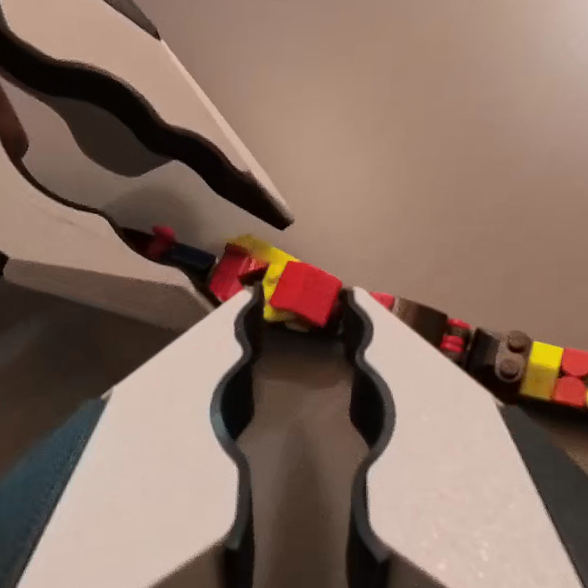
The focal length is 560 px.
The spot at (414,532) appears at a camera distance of 6.9 cm.
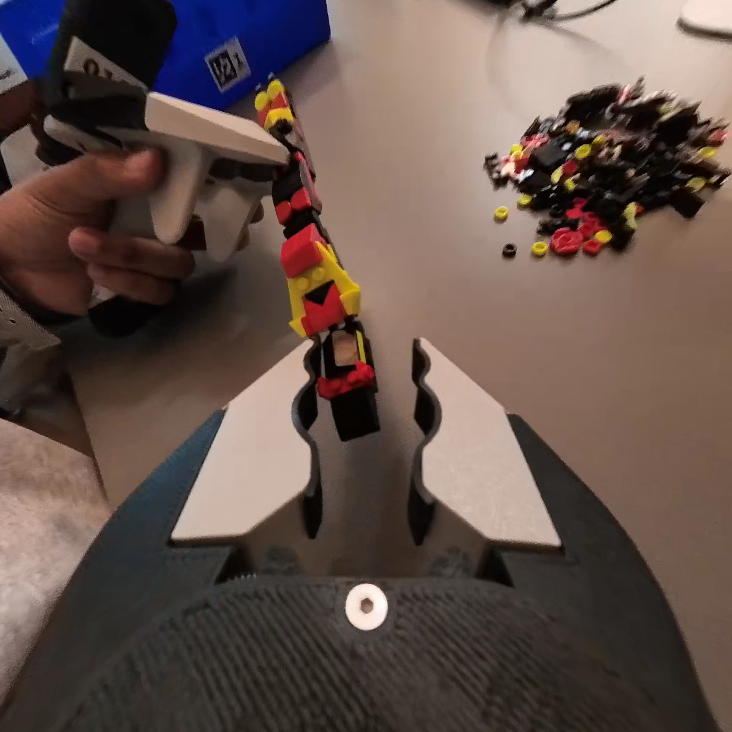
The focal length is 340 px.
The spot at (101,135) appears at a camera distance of 17.2 cm.
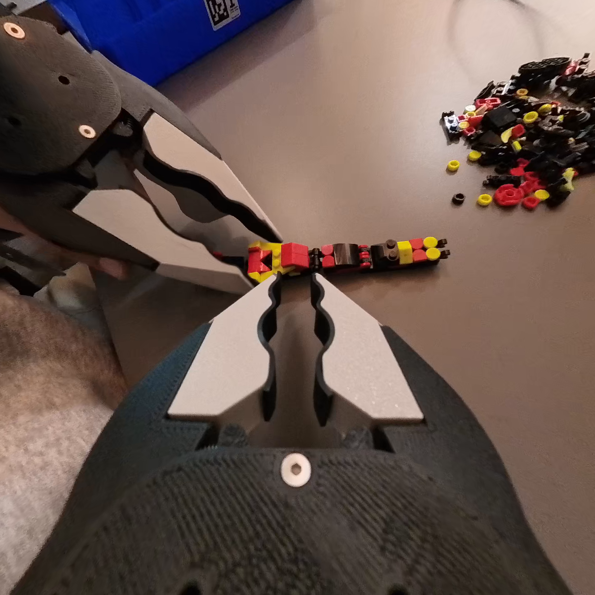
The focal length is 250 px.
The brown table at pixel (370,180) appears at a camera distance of 19.9 cm.
